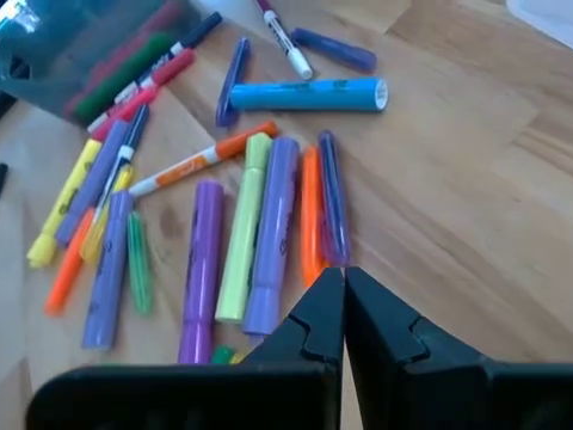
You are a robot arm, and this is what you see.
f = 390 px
Depth estimate for the markers at (242,227), please.
23 centimeters, roughly.
What's the additional depth of point (203,92) compared with point (537,30)?
Roughly 14 centimeters.
which of point (211,167) and point (506,97) does the camera see from farther away
Point (211,167) is the farther one.
